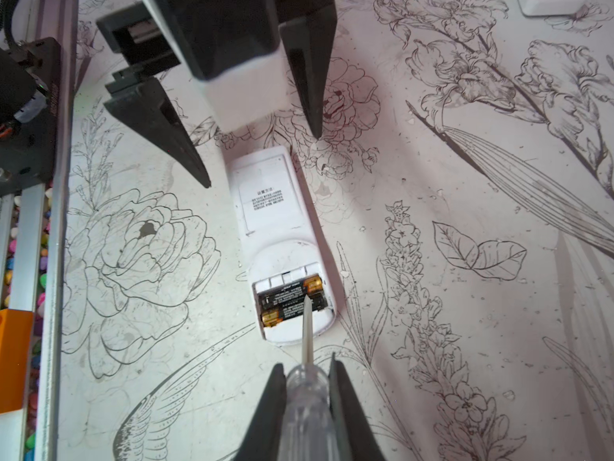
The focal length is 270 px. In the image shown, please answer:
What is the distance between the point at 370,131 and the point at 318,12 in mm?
115

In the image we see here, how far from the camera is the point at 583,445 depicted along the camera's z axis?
0.155 meters

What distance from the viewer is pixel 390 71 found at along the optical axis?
269 mm

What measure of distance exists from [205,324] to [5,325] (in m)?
0.139

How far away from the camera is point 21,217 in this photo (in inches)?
9.53

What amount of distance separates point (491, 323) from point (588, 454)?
75 mm

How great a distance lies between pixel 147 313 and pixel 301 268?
12.3cm

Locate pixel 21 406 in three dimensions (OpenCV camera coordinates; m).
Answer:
(-0.198, 0.114, 0.185)

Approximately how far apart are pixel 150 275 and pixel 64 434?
0.349ft

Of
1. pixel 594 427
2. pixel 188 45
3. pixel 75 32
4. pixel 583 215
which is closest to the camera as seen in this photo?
pixel 188 45

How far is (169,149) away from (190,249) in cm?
8.1

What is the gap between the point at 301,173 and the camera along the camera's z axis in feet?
0.773

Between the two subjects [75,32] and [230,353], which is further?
[75,32]

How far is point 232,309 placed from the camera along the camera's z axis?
199mm

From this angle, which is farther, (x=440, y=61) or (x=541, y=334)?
(x=440, y=61)

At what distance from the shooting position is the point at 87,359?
0.194 metres

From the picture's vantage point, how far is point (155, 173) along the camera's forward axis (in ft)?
0.814

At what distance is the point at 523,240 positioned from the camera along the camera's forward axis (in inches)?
7.81

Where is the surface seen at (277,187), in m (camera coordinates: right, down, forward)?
(-0.024, -0.032, 0.214)

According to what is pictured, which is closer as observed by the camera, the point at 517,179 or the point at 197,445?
the point at 197,445

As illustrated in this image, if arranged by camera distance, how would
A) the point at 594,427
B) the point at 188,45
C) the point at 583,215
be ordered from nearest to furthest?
the point at 188,45
the point at 594,427
the point at 583,215

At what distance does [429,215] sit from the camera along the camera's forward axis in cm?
21.1

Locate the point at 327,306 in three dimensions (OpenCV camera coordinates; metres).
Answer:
(0.013, 0.047, 0.179)
